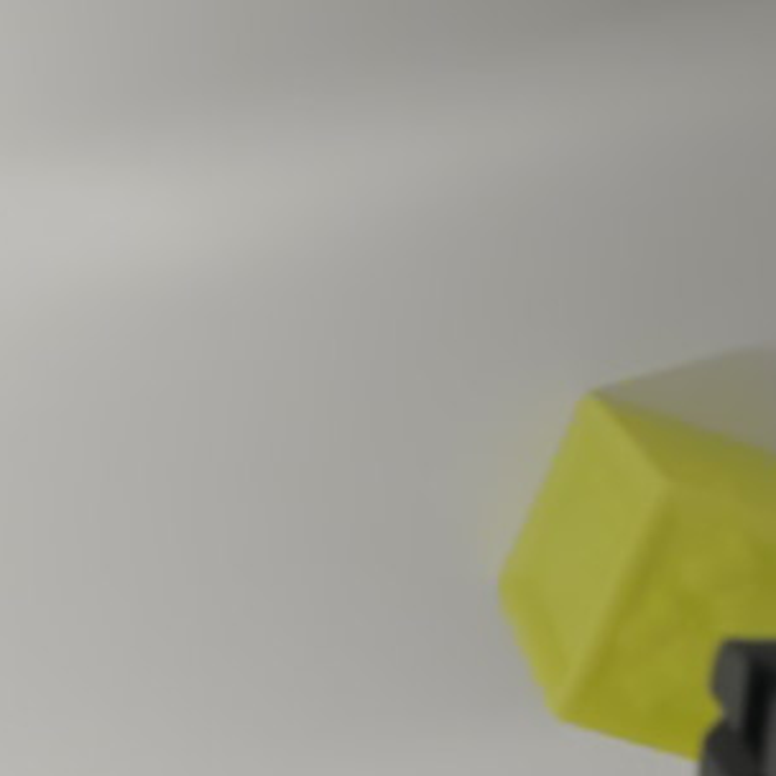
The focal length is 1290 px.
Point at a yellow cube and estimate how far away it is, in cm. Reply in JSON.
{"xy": [670, 542], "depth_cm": 25.0}
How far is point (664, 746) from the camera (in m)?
0.266
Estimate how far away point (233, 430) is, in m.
0.300
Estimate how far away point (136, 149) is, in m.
0.280
